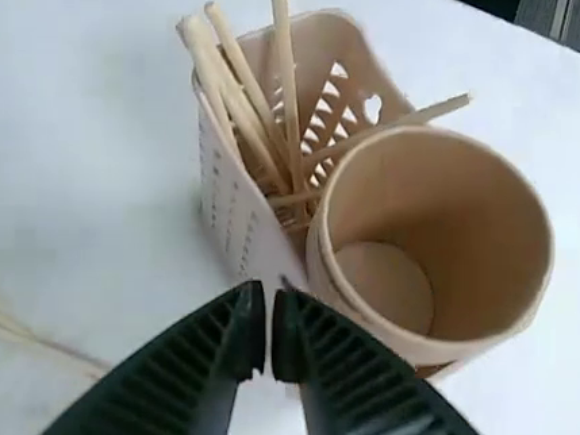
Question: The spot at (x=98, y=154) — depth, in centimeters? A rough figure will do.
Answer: around 38 cm

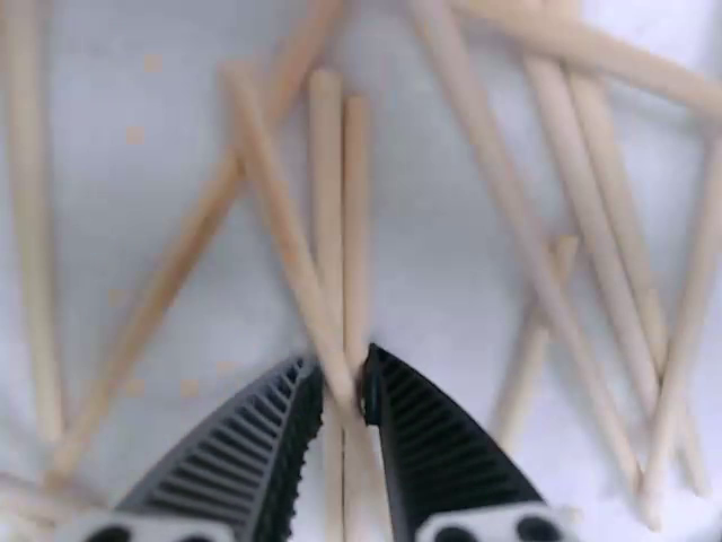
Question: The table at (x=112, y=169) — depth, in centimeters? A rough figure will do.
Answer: around 10 cm

